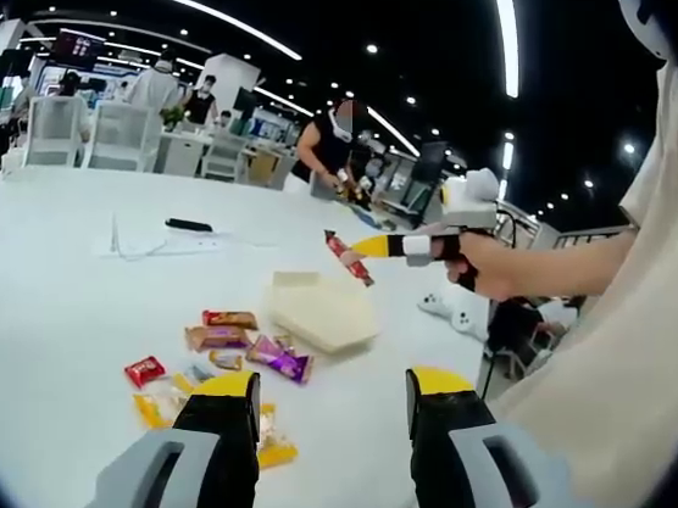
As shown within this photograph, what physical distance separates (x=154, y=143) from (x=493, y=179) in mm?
2207

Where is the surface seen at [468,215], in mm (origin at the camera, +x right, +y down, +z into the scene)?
(153, -45, 276)

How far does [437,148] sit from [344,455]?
2.243 m

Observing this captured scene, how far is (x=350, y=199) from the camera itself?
180.3 cm

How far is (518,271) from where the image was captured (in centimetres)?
24.5

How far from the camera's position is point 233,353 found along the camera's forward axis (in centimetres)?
29.5

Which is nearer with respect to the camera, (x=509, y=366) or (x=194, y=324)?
(x=194, y=324)

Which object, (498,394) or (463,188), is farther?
(498,394)

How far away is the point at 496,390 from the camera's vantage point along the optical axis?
1719 mm

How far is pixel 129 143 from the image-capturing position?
1161mm

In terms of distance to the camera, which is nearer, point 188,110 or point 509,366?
point 509,366

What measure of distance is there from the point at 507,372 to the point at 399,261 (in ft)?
7.056

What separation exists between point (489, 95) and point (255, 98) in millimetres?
3528

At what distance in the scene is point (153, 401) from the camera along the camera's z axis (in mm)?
166

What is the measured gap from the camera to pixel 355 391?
324 mm

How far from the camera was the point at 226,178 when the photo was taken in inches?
111.54

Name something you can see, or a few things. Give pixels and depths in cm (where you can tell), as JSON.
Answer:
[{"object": "cream container", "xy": [322, 312], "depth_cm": 47.0}, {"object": "red snack bar", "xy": [349, 257], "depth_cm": 33.1}, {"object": "white controller", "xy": [454, 313], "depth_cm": 67.3}, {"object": "white cable", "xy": [156, 249]}, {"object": "white table", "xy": [54, 294]}]

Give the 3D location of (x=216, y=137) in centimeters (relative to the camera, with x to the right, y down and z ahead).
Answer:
(-139.8, -135.0, 251.8)
